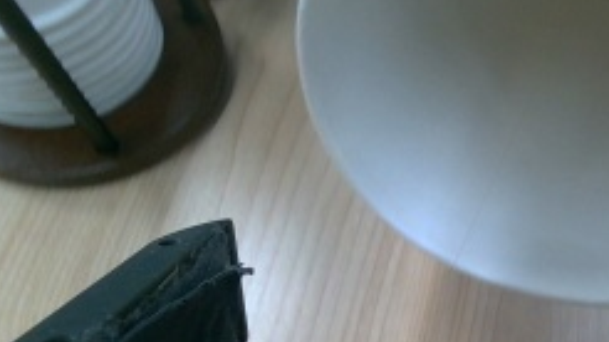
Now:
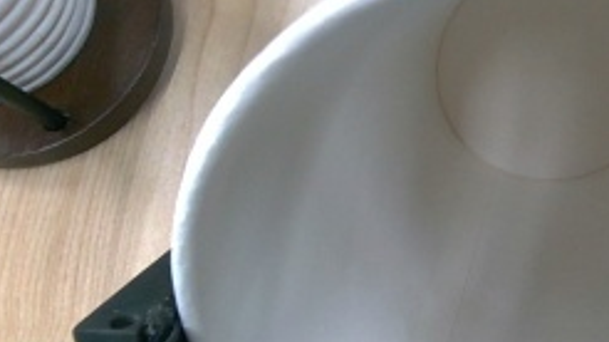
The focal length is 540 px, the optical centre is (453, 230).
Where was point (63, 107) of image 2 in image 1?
[117, 135]
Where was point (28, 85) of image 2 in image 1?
[89, 112]
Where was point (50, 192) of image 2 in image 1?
[87, 213]
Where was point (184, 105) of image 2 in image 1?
[227, 145]
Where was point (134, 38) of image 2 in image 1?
[192, 83]
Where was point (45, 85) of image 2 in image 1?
[104, 114]
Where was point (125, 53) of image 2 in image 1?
[181, 94]
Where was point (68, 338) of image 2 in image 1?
out of view
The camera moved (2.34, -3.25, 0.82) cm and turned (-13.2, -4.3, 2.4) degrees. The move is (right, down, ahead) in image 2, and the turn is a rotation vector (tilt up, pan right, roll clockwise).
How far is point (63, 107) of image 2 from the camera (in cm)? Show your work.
Match in image 1: (117, 135)
Lens distortion: small
With the camera's turn undone = (117, 135) rotated by (13.2, 4.3, -2.4) degrees = (145, 20)
Parallax in y = 20 - 107 = -87 px
Pixels from centre = 20 - 230 = -210 px
Depth = (focal length × move down - pixels from centre × move ahead) / parallax = (540 × (-3.25) - (-210) × 0.82) / (-87) = (-1755 - (-172.2)) / (-87) = -1582.8 / (-87) = 18.2 cm
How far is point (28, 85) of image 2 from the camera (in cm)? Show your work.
Match in image 1: (89, 112)
Lens distortion: small
With the camera's turn undone = (89, 112) rotated by (13.2, 4.3, -2.4) degrees = (113, -3)
Parallax in y = -3 - 85 = -88 px
Pixels from centre = -3 - 230 = -233 px
Depth = (focal length × move down - pixels from centre × move ahead) / parallax = (540 × (-3.25) - (-233) × 0.82) / (-88) = (-1755 - (-191.06)) / (-88) = -1563.94 / (-88) = 17.8 cm
